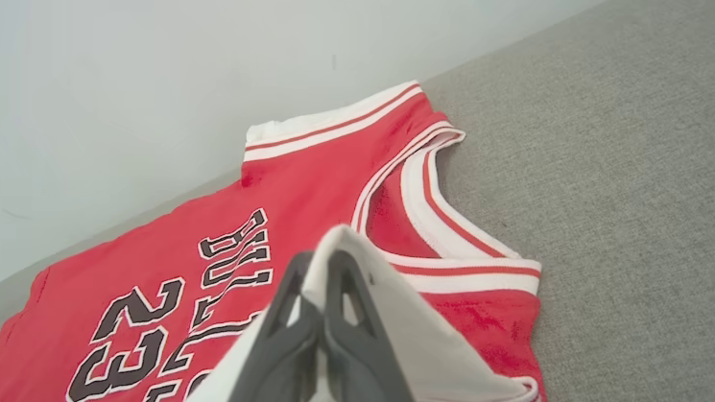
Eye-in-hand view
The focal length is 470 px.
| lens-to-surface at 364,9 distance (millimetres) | 503 |
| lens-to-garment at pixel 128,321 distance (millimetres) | 311 |
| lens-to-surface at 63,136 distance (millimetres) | 610 |
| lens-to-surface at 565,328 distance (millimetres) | 180 |
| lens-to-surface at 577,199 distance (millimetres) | 220 |
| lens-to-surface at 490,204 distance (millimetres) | 241 |
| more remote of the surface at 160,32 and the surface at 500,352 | surface at 160,32 |
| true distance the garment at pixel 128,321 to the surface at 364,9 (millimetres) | 381 |
